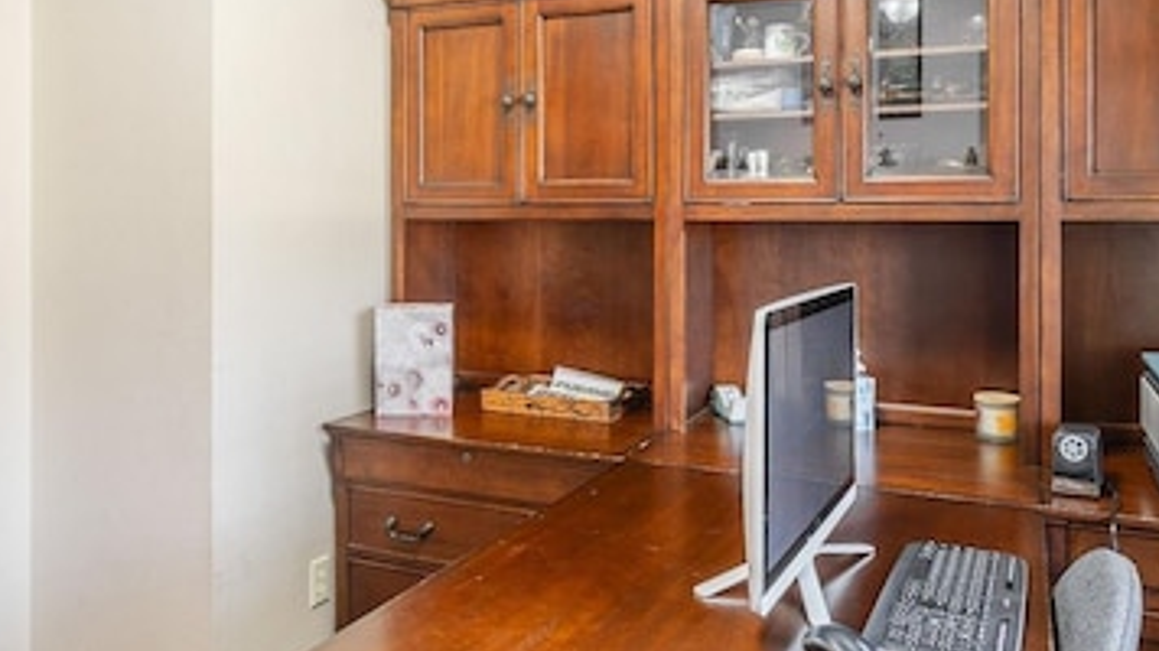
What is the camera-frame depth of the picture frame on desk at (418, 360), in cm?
275.0
